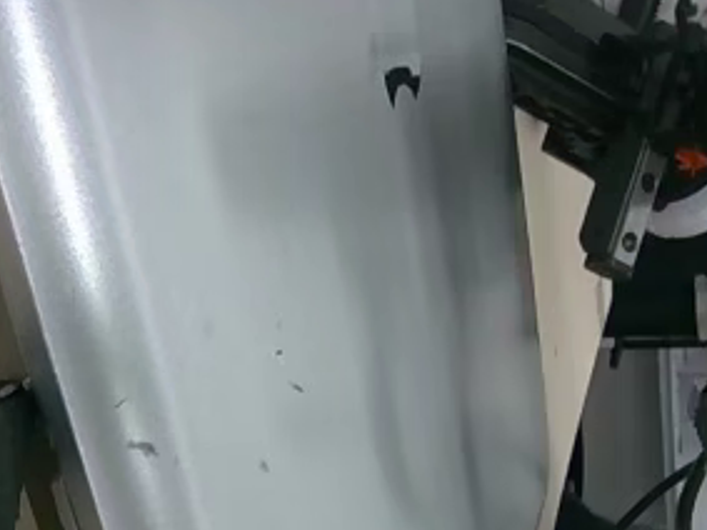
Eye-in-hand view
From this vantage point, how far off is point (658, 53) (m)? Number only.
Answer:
0.271
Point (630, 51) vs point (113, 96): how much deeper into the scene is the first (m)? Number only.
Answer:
0.181
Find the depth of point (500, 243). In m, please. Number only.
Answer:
0.254
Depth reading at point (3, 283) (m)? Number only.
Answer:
0.089
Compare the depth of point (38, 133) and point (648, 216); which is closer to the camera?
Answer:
point (38, 133)
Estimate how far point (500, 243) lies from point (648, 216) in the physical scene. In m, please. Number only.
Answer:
0.046
